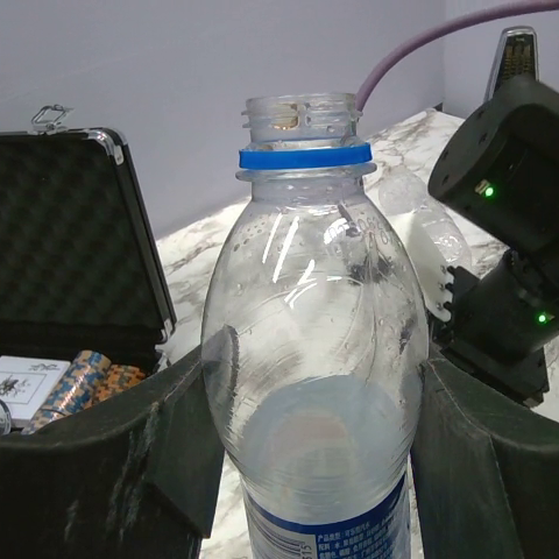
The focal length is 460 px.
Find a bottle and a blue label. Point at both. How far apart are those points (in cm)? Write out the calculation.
Bottle: at (317, 340), depth: about 9.4 cm
Blue label: at (376, 535), depth: about 11.2 cm
Offset across the image: about 5.2 cm
Depth offset = 11.2 - 9.4 = 1.8 cm
Distance = sqrt(offset across the image^2 + depth offset^2) = sqrt(5.2^2 + 1.8^2) = 5.5 cm
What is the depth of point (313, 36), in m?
0.684
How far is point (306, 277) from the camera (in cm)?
9.6
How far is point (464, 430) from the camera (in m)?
0.077
